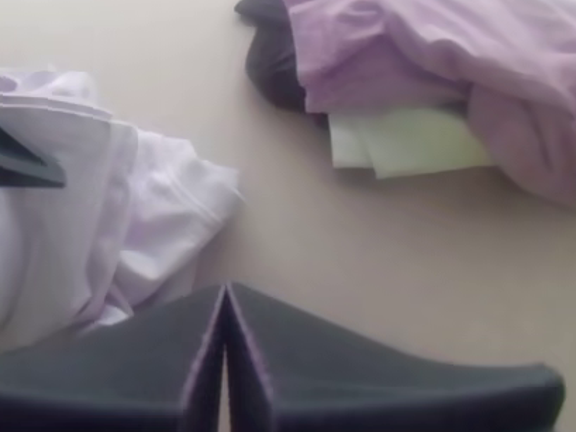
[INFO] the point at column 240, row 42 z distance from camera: 38 centimeters
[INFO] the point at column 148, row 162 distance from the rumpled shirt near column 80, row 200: 5 centimeters
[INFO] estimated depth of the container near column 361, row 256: not in view
